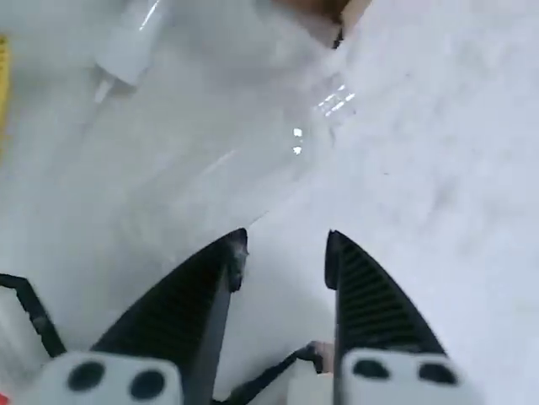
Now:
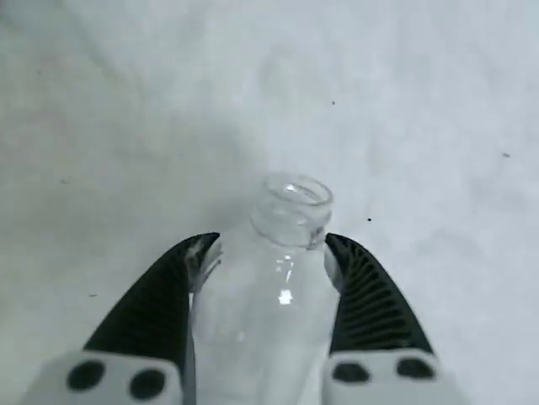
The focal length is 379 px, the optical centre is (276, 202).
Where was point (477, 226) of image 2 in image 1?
out of view
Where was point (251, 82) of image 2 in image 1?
out of view
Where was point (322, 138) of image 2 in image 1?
out of view
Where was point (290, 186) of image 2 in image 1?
out of view
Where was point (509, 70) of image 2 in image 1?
out of view
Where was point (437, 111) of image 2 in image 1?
out of view
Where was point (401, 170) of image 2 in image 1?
out of view
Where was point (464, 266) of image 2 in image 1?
out of view
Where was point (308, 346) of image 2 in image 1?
[519, 260]
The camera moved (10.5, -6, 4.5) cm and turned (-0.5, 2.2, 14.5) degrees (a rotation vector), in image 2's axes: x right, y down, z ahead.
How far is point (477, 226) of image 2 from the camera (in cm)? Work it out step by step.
In image 1: out of view, so can't triangulate
Estimated depth: about 13.8 cm
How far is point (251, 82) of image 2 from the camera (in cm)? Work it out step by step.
In image 1: out of view, so can't triangulate
Estimated depth: about 12.4 cm
